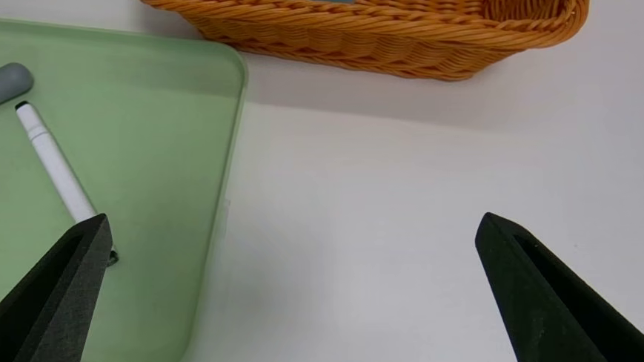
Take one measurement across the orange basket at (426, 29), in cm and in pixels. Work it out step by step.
Real span ~ 25.5 cm
Edges: (198, 30), (578, 30)
Span in pixels = 578 - 198 = 380 px
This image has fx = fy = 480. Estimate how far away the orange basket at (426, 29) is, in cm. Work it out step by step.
Depth = focal length * real span / span in pixels = 480 * 25.5 / 380 = 32.2 cm
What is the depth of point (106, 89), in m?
0.391
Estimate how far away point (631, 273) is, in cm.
32.7
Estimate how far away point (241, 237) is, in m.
0.348
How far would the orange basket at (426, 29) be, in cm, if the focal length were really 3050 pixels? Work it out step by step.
Depth = focal length * real span / span in pixels = 3050 * 25.5 / 380 = 204.7 cm
